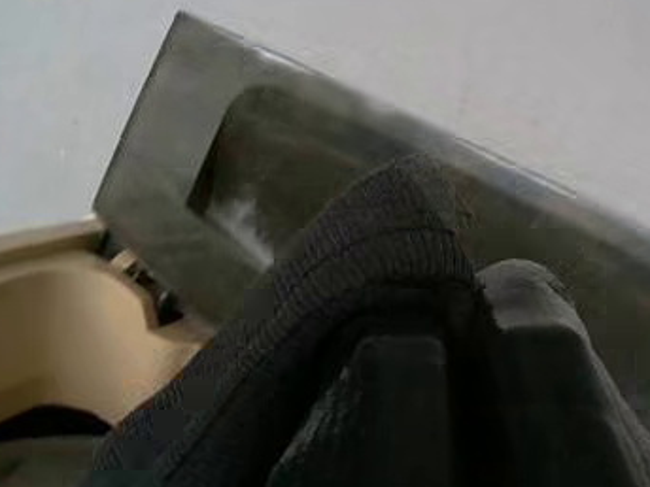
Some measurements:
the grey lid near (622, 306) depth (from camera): 39.9 centimeters
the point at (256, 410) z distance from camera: 8.1 centimeters
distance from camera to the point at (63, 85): 69.3 centimeters
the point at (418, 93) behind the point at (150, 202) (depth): 10.9 centimeters
